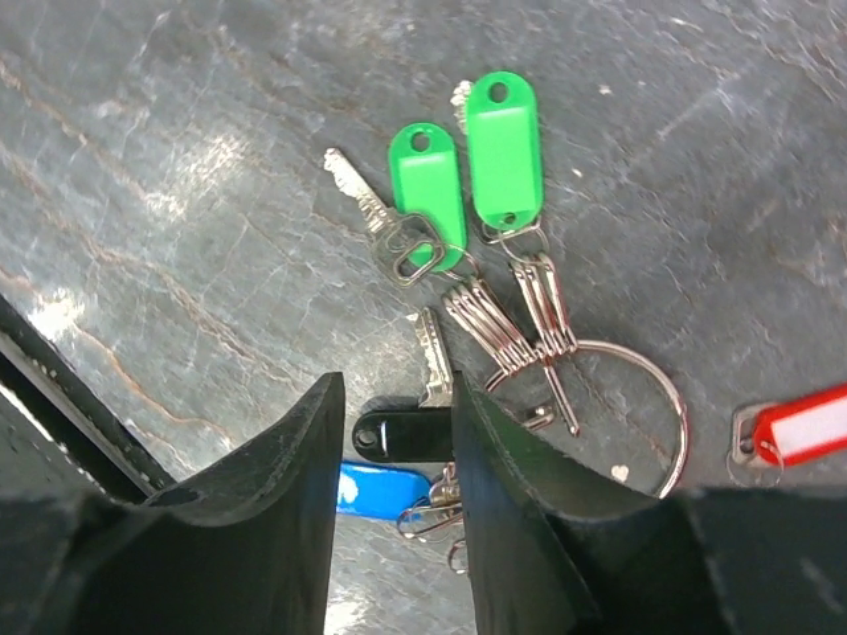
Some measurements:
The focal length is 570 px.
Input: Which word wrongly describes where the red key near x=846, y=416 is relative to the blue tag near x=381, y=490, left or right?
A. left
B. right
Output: A.
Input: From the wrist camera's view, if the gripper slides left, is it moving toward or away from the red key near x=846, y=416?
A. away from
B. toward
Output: A.
